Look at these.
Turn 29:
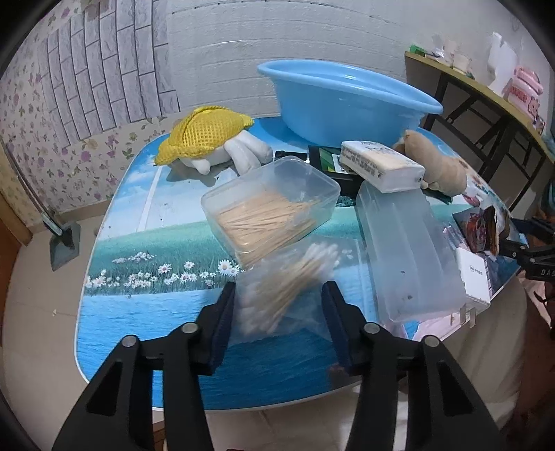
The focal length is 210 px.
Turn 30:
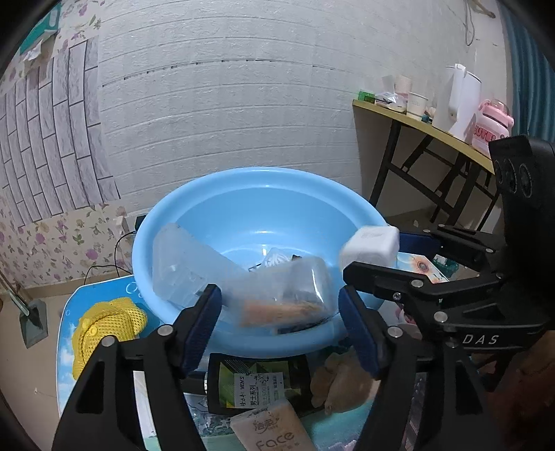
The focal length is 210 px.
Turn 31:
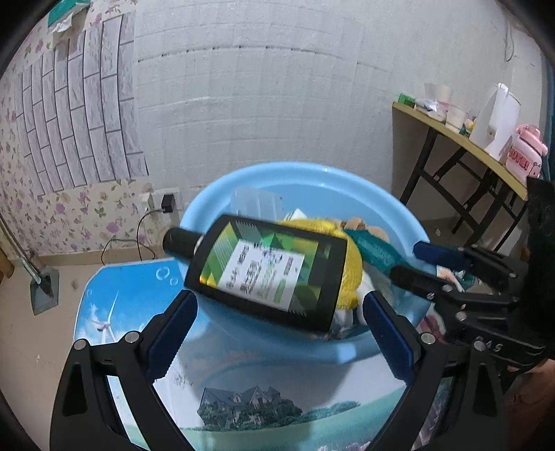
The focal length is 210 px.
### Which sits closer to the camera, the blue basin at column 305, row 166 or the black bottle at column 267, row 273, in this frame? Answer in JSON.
{"estimate": "black bottle"}

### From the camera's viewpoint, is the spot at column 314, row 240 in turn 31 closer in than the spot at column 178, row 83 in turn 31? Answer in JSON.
{"estimate": true}

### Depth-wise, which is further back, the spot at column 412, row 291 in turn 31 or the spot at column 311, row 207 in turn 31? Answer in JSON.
{"estimate": "spot at column 311, row 207 in turn 31"}

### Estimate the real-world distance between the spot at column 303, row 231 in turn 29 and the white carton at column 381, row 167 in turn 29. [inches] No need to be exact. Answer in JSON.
{"estimate_in": 3}

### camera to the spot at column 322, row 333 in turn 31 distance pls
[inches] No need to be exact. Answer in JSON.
{"estimate_in": 4}

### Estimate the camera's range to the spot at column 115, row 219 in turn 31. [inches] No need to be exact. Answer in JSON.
{"estimate_in": 28}

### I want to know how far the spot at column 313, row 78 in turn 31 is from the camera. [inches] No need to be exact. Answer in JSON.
{"estimate_in": 21}

